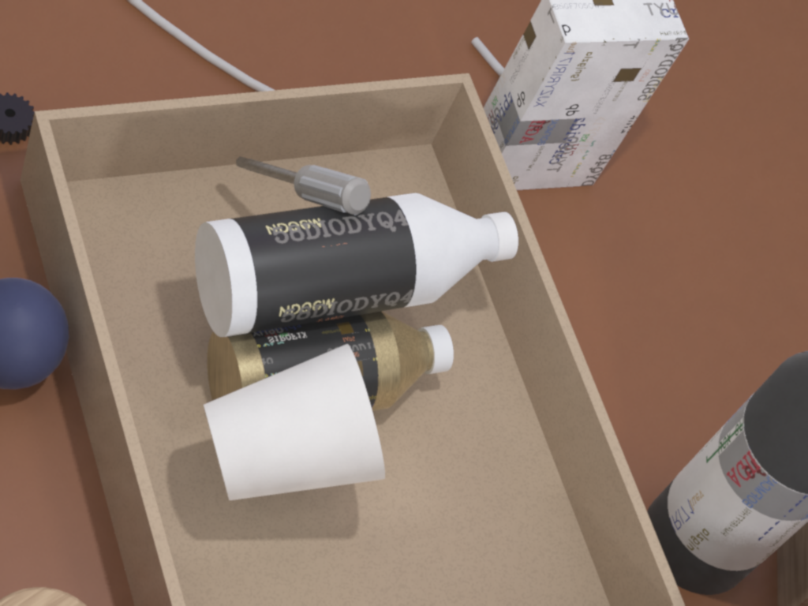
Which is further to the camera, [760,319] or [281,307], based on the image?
[760,319]

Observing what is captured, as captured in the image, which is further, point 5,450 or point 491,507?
point 491,507

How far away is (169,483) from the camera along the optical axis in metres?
1.12

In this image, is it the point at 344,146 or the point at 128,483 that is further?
the point at 344,146

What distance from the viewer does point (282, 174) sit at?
3.821 feet

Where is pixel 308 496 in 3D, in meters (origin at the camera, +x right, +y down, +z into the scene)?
(-0.059, 0.119, 1.147)

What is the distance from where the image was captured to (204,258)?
44.04 inches

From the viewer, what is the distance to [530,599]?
1155 millimetres

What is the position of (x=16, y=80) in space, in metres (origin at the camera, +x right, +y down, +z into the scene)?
(-0.260, -0.150, 1.249)

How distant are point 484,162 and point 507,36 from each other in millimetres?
187

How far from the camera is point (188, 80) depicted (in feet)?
4.24

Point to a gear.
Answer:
[15,118]

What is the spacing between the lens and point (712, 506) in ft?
3.69

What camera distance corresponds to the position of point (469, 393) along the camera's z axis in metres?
1.22

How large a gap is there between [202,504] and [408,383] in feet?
0.49

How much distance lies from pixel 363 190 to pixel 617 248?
0.909 ft

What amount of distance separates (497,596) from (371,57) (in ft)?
1.38

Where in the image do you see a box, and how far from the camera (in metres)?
(580,86), 1.227 metres

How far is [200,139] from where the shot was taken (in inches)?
48.07
